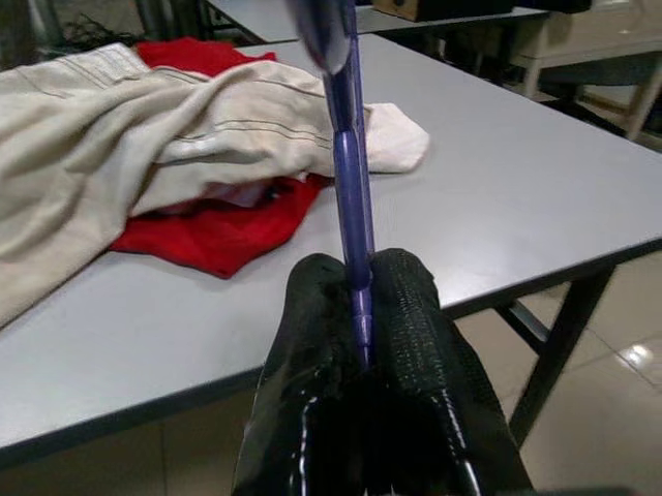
sensor-to-surface at <626, 256> distance ... 294 mm
depth reading for the surface at <555, 17> ... 977 mm
3D dist the surface at <555, 17> to the surface at <310, 246> ... 1036 mm
range to the surface at <310, 246> ... 292 mm
